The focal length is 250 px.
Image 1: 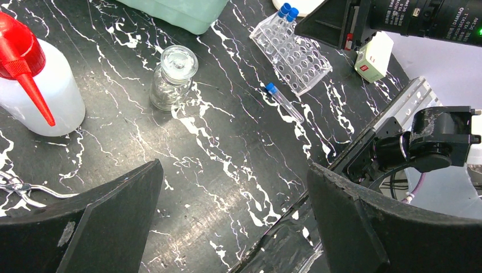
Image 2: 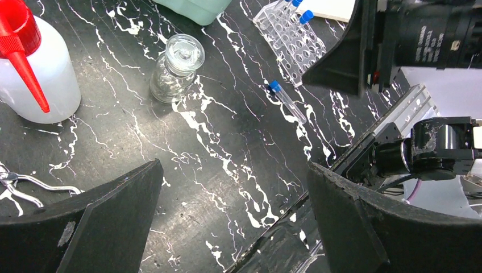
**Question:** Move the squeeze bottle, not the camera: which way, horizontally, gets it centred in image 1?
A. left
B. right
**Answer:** B

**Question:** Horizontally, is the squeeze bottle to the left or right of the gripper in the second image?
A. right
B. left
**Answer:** B

